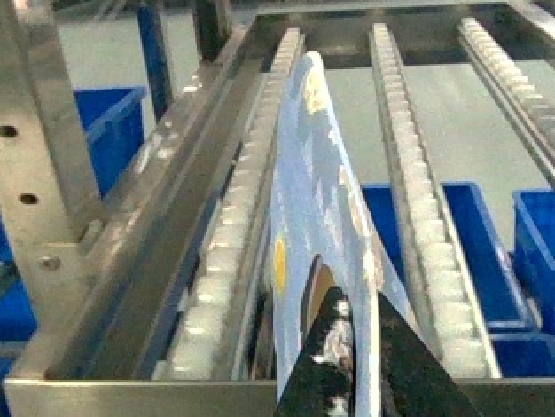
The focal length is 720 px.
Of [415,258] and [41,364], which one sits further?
[415,258]

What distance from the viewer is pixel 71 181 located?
0.47 m

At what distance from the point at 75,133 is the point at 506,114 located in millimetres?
567

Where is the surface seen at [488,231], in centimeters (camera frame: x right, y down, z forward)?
(35.9, 3.7, 121.6)

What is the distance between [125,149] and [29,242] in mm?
613

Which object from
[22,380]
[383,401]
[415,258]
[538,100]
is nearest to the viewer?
[383,401]

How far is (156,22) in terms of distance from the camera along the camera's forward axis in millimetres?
1075

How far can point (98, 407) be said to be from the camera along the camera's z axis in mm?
390

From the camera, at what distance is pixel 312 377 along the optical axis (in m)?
0.08

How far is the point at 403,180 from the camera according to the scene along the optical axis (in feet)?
2.10

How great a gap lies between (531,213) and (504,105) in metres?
0.49

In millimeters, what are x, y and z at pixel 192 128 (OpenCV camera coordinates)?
(-88, -84, 740)

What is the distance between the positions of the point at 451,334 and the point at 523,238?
2.940ft

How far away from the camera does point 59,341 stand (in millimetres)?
414

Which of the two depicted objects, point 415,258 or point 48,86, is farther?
point 415,258

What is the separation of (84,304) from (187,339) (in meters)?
0.07

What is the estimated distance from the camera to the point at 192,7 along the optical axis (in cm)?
101.9

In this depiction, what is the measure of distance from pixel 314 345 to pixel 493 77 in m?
0.90

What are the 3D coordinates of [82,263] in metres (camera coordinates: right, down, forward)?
(-0.132, 0.036, 0.490)

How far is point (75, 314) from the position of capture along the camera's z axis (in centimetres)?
43.3

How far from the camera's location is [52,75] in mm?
434

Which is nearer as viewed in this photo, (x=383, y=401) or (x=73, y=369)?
(x=383, y=401)

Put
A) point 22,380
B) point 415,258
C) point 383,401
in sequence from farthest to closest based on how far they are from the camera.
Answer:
point 415,258 > point 22,380 > point 383,401
